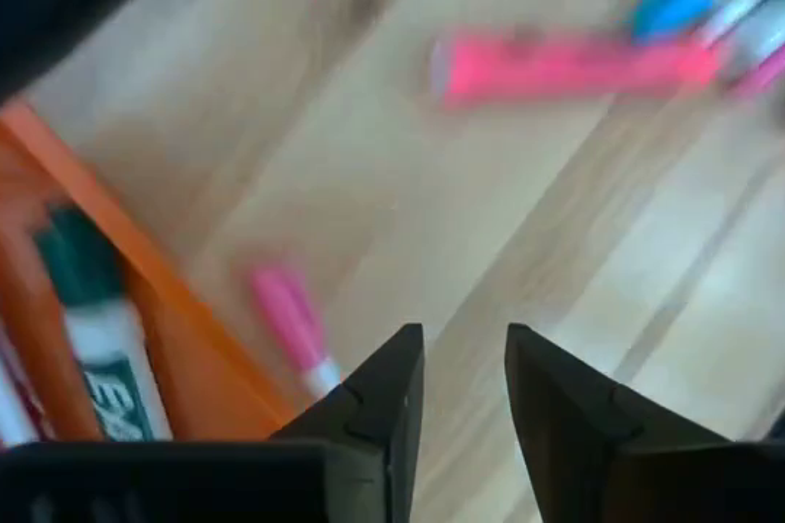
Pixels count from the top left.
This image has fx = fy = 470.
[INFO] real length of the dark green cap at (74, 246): 26 mm
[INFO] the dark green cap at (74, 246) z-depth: 120 mm
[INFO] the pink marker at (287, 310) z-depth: 146 mm
